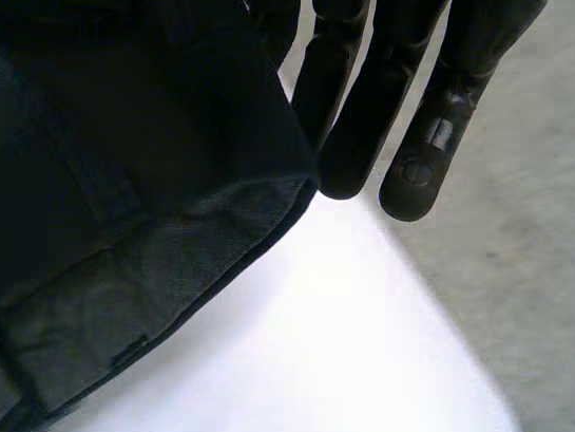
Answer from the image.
Prompt: How far is the surface at (438,415) from where the picture was taken?
Response: ~48.4 cm

Prompt: what depth is the surface at (544,267) at
Response: ~56.2 cm

Prompt: From where this photo was taken, how far away is the surface at (539,424)?
Response: ~61.6 cm

Prompt: Does the surface at (311,352) fall at a range of less than 58 cm from the camera? True or false?
Response: true

